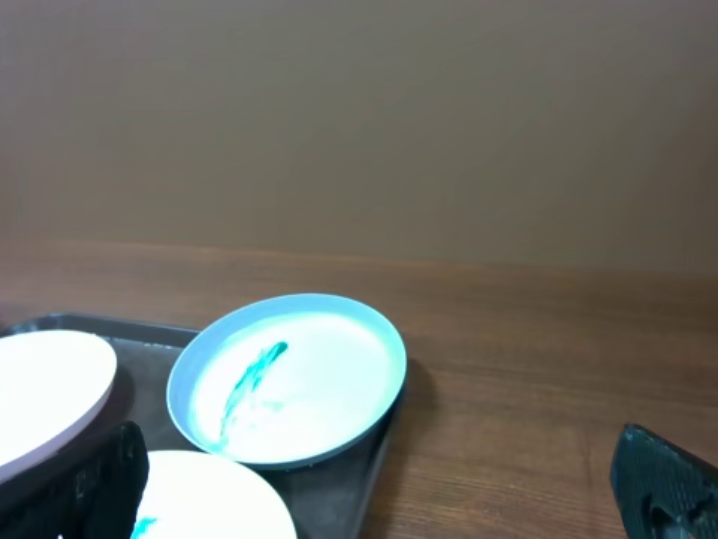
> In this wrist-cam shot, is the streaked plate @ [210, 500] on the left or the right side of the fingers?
From what I can see, left.
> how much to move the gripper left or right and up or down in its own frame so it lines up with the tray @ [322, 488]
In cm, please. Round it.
Move 4 centimeters left and 19 centimeters down.
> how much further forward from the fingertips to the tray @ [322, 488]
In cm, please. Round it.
15 centimeters more.
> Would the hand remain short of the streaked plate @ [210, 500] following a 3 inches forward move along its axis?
yes
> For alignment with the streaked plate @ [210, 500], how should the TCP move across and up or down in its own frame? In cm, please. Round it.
Move 10 centimeters left and 18 centimeters down.
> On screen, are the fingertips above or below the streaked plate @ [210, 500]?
The fingertips appear above the streaked plate @ [210, 500] in the frame.
